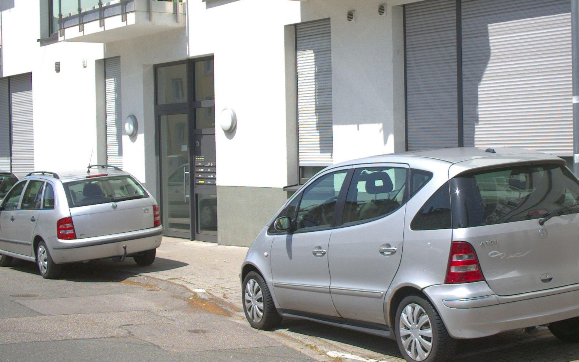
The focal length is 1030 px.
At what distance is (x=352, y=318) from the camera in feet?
27.5

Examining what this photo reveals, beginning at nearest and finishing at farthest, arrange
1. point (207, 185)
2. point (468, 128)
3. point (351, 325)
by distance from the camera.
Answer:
1. point (351, 325)
2. point (468, 128)
3. point (207, 185)

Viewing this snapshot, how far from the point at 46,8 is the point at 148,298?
39.5 ft

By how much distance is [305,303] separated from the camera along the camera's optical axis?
9038mm

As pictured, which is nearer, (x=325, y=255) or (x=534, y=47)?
(x=325, y=255)

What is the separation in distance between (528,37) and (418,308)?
5.20 m

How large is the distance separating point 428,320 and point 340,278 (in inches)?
47.0

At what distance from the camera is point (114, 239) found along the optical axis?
13.7 m

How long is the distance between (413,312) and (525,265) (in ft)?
2.95

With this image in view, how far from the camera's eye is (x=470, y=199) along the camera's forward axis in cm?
882

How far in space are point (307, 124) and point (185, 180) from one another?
188 inches

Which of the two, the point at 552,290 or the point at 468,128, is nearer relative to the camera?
the point at 552,290

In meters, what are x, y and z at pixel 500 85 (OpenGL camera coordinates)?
(2.49, 1.06, -12.09)

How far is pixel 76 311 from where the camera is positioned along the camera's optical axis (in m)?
11.0

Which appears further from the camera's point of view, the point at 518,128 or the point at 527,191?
the point at 518,128

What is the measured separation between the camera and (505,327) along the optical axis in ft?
23.5

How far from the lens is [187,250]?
16.4 meters

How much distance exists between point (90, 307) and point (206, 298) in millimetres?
1431

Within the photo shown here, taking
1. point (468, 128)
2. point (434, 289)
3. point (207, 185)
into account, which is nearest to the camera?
point (434, 289)

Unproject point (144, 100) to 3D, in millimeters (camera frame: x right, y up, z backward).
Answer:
(-2604, 1393, -18868)

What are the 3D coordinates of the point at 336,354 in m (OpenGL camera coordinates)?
(0.40, -1.44, -8.42)

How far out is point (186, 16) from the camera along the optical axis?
676 inches

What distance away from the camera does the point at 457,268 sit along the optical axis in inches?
282
